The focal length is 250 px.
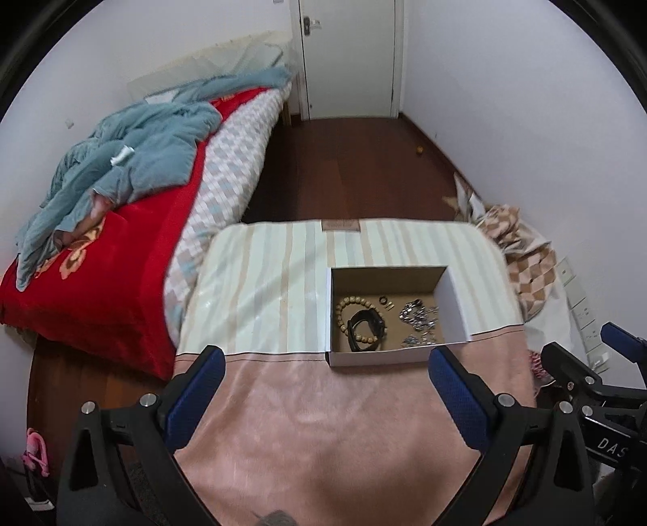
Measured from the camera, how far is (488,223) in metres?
0.731

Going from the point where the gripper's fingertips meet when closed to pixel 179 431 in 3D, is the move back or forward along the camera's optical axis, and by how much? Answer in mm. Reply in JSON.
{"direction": "back", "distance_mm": 68}

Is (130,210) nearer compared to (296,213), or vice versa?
(130,210)

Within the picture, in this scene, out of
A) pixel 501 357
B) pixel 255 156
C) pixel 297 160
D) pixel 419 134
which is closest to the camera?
pixel 501 357

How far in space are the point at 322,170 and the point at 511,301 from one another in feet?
4.322

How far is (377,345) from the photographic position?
1.124 ft

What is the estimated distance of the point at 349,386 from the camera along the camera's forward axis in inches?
12.30

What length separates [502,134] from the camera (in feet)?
2.662

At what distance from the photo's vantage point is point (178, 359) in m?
0.332

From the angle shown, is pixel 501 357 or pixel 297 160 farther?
pixel 297 160

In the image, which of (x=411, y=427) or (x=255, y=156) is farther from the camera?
(x=255, y=156)

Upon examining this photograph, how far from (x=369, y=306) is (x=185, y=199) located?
48.5 cm

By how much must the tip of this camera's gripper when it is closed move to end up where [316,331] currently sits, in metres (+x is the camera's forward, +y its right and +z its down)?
(0.232, -0.014, 0.050)

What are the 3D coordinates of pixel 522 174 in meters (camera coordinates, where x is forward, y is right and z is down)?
(0.757, 0.855, -0.435)

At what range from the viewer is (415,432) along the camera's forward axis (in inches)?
10.51

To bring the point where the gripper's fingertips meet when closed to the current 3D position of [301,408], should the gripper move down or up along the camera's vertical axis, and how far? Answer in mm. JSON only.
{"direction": "down", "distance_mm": 143}

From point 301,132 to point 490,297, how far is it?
1.962 m

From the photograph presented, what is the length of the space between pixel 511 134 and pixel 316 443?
1.289 meters

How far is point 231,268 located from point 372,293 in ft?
0.839

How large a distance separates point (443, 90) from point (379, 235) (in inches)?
58.91

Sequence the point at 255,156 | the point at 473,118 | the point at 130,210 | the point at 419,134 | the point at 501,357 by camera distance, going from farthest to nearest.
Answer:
the point at 419,134 > the point at 473,118 > the point at 255,156 > the point at 130,210 > the point at 501,357

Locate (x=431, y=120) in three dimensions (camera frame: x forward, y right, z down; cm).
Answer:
(147.0, 79.1, -115.1)

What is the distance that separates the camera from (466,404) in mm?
74

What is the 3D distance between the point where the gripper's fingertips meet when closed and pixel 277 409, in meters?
0.230

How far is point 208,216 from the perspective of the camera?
1.665ft

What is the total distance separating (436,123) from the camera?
1414 mm

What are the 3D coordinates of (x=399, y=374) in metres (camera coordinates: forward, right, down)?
(0.318, 0.104, 0.141)
